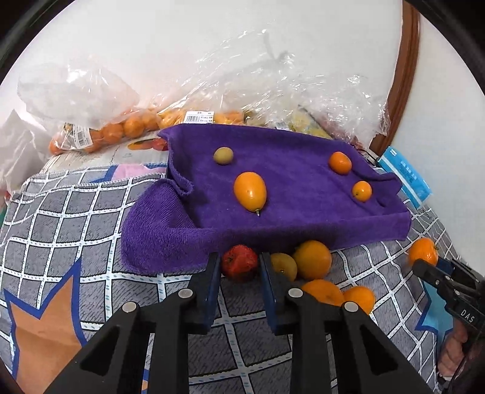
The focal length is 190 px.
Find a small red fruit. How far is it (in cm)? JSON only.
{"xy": [239, 260], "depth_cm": 10.7}
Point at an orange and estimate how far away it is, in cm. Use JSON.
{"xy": [362, 296], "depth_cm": 11.2}
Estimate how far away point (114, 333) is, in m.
0.047
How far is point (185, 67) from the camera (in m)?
0.282
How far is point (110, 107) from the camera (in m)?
0.198
